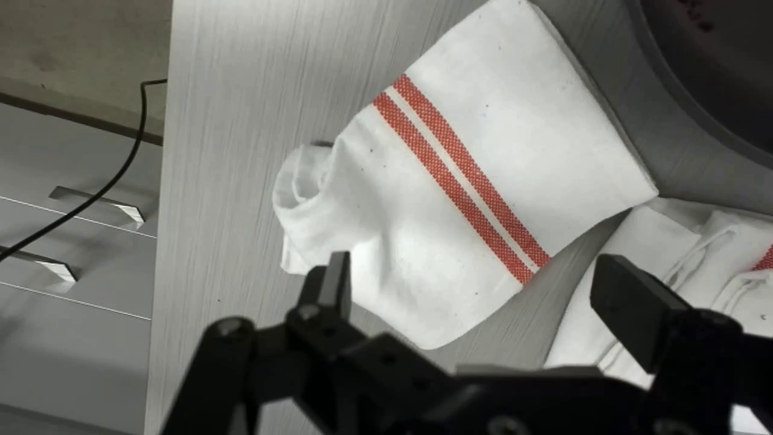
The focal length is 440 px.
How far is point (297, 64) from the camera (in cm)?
24.6
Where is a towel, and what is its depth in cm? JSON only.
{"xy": [416, 229], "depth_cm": 25.3}
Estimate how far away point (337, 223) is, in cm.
22.1
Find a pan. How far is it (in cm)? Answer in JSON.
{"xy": [718, 79], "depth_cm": 22.6}
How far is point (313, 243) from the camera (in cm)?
22.1
